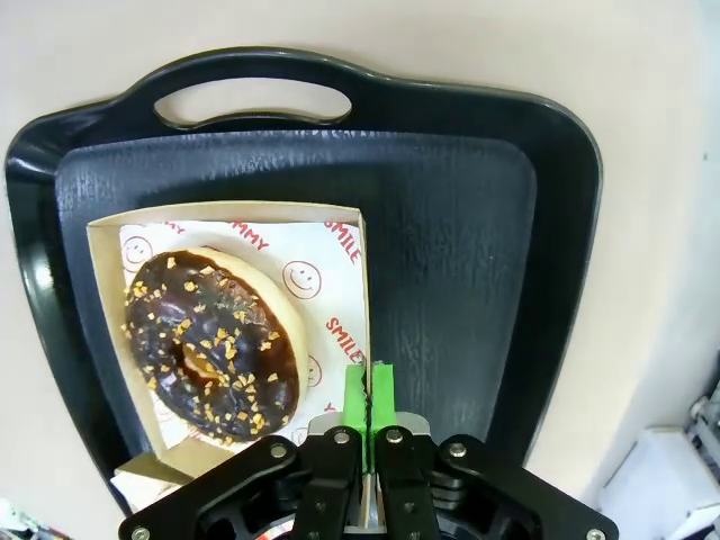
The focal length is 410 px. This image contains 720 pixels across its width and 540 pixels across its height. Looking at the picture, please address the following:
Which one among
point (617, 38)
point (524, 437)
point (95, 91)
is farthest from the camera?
point (524, 437)

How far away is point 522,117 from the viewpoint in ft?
0.468

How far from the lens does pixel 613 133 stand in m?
0.155

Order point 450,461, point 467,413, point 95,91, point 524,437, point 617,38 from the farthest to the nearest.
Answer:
point 467,413 > point 524,437 > point 95,91 > point 617,38 > point 450,461

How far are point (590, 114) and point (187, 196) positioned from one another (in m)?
0.188

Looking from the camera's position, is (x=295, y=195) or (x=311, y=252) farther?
(x=295, y=195)

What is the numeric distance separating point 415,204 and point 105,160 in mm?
154

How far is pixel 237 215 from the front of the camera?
5.94 inches

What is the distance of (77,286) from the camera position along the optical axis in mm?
199

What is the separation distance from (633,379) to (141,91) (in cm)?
29.9

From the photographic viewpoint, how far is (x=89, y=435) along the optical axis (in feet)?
0.734

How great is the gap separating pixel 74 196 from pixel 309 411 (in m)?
0.167

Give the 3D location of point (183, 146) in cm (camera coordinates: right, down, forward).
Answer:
(-8.0, -6.0, 16.7)

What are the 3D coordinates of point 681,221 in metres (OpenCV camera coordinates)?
(0.169, -0.030, 0.167)

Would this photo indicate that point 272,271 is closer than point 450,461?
No

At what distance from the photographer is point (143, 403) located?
0.191 m

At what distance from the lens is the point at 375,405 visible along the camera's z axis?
0.397ft

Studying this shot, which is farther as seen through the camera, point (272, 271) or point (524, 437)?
point (524, 437)

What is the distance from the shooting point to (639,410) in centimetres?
21.8

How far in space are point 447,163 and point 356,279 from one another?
0.064m

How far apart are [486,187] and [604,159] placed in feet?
0.201

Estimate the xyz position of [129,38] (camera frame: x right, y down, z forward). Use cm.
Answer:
(-11.1, -11.5, 15.0)

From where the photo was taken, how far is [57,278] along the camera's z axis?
0.192 m
